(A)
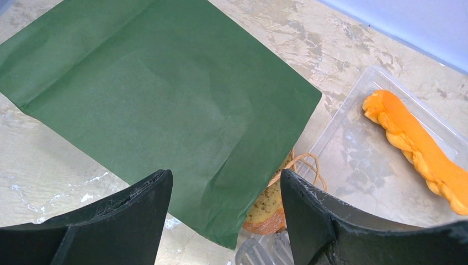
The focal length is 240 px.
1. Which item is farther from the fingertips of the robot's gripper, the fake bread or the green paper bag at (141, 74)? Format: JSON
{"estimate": "fake bread"}
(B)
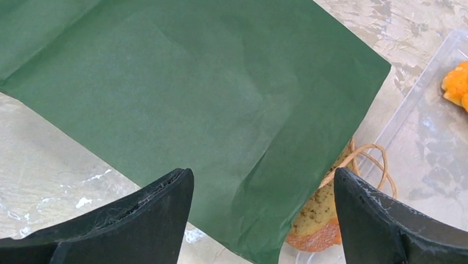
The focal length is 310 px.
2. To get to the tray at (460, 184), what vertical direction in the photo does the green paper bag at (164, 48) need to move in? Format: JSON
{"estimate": "down"}
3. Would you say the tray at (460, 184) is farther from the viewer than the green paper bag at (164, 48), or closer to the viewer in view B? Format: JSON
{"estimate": "farther"}
